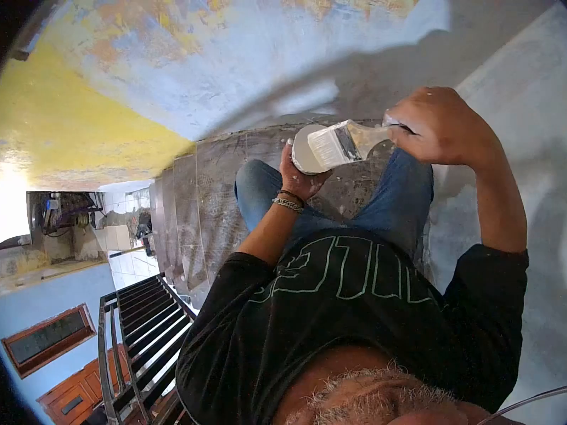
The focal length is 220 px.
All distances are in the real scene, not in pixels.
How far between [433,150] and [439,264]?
0.741 metres

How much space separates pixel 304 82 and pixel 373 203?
387 millimetres

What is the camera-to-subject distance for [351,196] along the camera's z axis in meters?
0.832

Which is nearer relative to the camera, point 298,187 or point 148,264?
point 298,187

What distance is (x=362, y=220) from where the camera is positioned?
54.4cm

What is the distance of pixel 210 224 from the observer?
0.925m

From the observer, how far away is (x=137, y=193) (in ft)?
7.302

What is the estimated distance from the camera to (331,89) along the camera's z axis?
1.859ft

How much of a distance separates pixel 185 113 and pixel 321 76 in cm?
45.9

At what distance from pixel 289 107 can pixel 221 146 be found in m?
0.364

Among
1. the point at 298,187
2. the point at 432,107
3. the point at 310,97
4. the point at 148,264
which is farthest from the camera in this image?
the point at 148,264

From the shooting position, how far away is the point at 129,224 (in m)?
2.267

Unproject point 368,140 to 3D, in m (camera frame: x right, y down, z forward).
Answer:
(0.108, -0.094, 0.255)

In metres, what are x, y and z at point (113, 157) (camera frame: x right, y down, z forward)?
(-0.966, -0.306, 0.924)

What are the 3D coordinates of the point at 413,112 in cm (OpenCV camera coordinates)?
(12.1, -9.7, 16.4)

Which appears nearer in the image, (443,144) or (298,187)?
(443,144)

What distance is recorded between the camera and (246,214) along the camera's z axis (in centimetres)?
62.5

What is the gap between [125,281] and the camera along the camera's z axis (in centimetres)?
215.5

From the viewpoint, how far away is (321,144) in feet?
1.035

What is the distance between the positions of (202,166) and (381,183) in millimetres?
750

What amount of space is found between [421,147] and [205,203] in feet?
2.931

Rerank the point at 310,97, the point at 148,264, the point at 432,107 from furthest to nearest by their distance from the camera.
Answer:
the point at 148,264
the point at 310,97
the point at 432,107
